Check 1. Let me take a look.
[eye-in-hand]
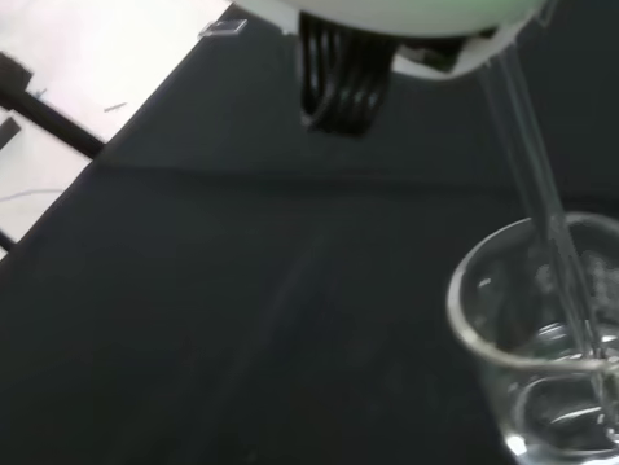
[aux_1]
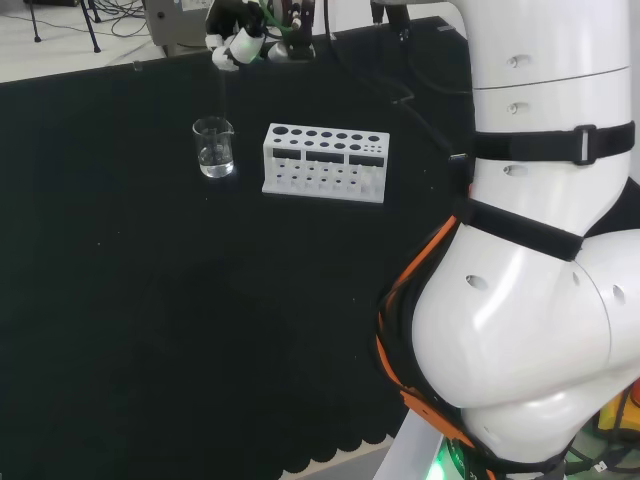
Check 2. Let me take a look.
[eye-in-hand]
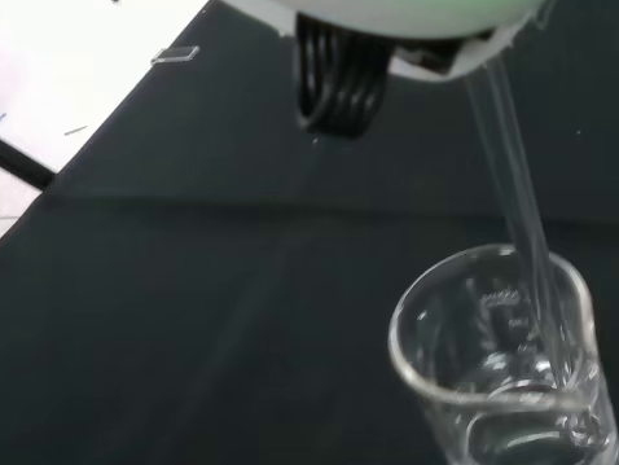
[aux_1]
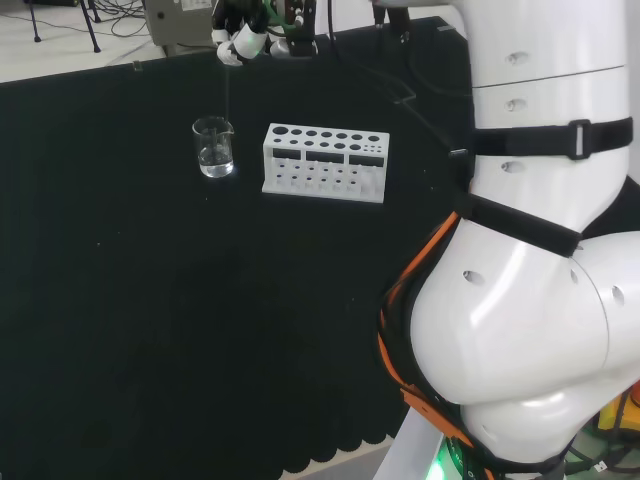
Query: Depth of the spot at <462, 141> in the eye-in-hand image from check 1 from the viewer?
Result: 19.2 in
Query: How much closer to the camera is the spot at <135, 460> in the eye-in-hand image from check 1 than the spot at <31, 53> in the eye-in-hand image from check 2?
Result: 99.8 in
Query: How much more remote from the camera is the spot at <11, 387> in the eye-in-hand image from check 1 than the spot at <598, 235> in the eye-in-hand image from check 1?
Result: 8.0 in
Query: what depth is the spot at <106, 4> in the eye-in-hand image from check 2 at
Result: 118.8 in
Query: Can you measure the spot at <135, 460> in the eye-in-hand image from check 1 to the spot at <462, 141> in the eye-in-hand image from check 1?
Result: 10.4 in
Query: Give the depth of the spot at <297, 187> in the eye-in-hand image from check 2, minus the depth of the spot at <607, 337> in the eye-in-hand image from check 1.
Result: 8.3 in
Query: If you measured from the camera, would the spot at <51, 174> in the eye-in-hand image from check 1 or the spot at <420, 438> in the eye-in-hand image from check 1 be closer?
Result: the spot at <420, 438> in the eye-in-hand image from check 1
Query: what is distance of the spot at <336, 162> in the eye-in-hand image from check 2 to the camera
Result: 20.6 in
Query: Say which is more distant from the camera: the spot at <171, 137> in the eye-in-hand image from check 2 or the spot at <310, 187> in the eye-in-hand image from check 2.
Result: the spot at <171, 137> in the eye-in-hand image from check 2
